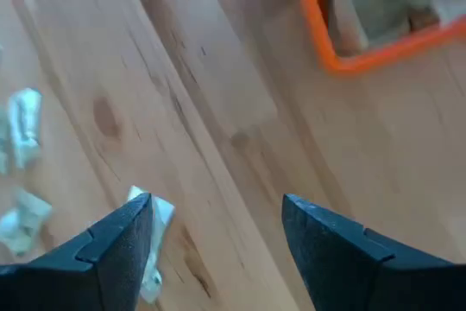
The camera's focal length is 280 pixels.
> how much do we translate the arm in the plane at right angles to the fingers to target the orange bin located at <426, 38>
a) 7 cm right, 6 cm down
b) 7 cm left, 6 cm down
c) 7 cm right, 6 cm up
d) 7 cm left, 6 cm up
c
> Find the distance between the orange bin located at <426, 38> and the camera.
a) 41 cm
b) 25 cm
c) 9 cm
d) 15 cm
c
